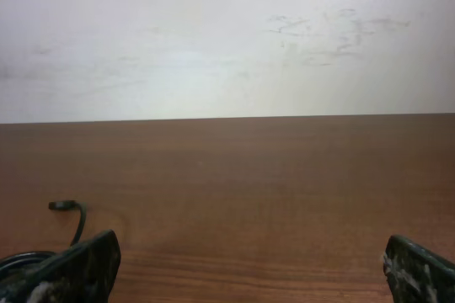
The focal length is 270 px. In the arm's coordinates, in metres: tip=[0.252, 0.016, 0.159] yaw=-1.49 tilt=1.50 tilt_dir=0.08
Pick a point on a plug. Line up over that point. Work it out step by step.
Plug: pixel (62, 206)
Where the gripper would land: below the image
Error right in the image ~ -0.286 m
Error up in the image ~ 0.234 m
Image right, in the arm's axes = (cos(yaw), sin(yaw)) = (cos(-1.49), sin(-1.49)) = (0.081, -0.997)
Image up, in the arm's axes = (-sin(yaw), cos(yaw)) = (0.997, 0.081)
Move = error right * image right + error up * image up = -0.286 * (0.081, -0.997) + 0.234 * (0.997, 0.081) = (0.210, 0.304) m
Goal = tip + move = (0.252, 0.016) + (0.210, 0.304) = (0.462, 0.320) m
Length of the move = sqrt(0.210**2 + 0.304**2) = 0.369 m
Already lined up (within 0.02 m)? 0.369 >= 0.02, so no
